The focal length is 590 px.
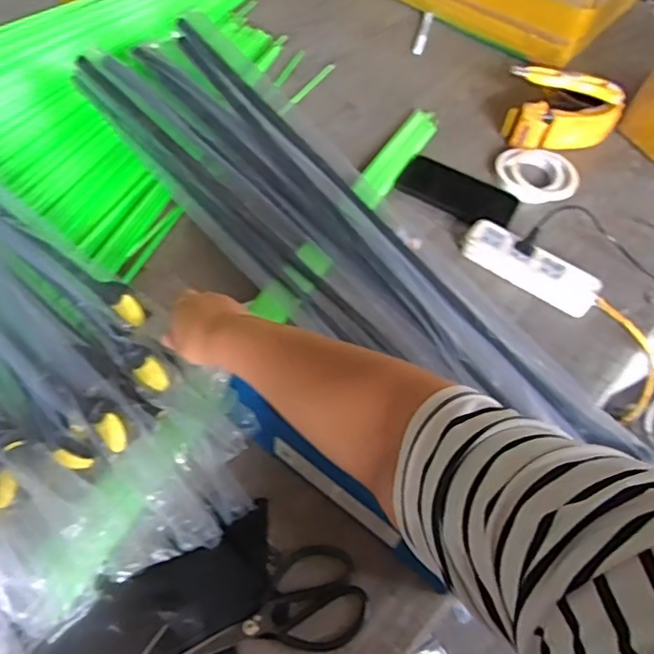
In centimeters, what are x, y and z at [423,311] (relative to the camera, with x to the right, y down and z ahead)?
(10.8, -1.6, 67.7)

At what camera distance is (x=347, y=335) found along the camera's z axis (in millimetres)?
680

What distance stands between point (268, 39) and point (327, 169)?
0.346 m

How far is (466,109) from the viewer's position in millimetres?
949

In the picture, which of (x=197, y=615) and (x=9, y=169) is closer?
(x=197, y=615)

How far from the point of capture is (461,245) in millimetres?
788

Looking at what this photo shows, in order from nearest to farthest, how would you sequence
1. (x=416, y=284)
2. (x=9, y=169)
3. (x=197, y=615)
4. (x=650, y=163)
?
(x=197, y=615) < (x=416, y=284) < (x=9, y=169) < (x=650, y=163)

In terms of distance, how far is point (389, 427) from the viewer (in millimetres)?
365

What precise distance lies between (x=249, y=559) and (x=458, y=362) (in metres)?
0.299

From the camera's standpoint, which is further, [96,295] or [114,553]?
[96,295]

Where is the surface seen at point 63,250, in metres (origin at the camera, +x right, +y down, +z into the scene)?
(-0.297, -0.085, 0.664)

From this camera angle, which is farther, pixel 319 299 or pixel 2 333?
pixel 319 299

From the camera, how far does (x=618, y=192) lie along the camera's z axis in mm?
824

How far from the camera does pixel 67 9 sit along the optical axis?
1.010m

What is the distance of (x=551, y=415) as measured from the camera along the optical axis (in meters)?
0.612

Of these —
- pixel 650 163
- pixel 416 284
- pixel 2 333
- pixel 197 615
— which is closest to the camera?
pixel 197 615

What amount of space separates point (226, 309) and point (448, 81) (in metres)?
0.651

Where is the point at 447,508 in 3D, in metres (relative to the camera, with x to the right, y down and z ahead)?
(0.062, 0.094, 0.305)

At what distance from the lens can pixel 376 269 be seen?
0.713m

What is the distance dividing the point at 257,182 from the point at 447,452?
1.805 ft

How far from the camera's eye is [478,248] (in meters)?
0.773

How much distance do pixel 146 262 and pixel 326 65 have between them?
46.8 cm

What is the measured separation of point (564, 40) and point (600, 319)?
47.7 cm
